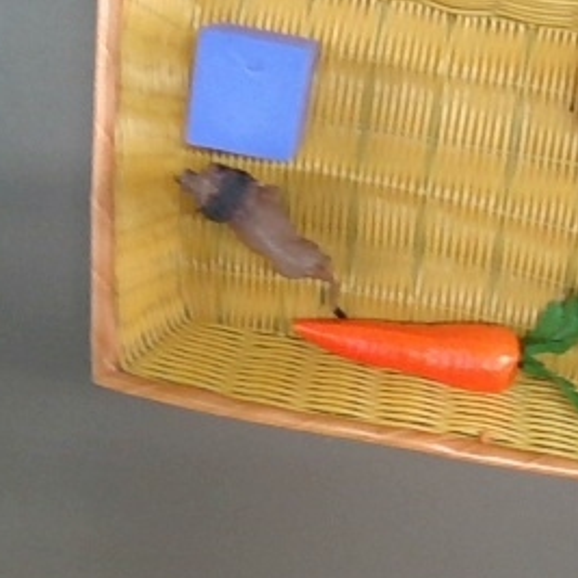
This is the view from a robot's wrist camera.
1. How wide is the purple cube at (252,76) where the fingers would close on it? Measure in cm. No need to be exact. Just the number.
6
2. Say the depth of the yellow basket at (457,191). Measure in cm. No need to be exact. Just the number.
52
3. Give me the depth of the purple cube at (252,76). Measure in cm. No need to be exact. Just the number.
45
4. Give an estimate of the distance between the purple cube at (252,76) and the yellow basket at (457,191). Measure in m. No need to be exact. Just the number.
0.15
